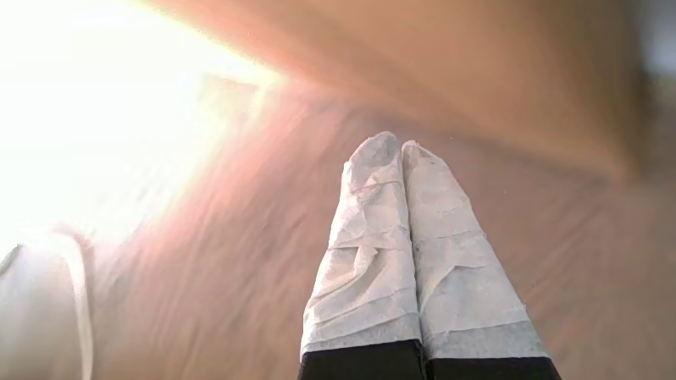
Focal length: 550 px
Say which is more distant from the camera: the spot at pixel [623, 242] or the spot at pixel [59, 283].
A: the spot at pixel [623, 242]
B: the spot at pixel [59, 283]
B

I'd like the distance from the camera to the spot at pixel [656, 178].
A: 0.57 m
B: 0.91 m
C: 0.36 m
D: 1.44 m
A

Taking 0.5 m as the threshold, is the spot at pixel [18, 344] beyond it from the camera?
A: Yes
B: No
A

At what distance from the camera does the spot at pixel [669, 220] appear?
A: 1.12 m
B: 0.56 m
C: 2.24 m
B

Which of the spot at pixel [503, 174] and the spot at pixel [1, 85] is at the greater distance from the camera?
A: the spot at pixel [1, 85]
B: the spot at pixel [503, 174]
A

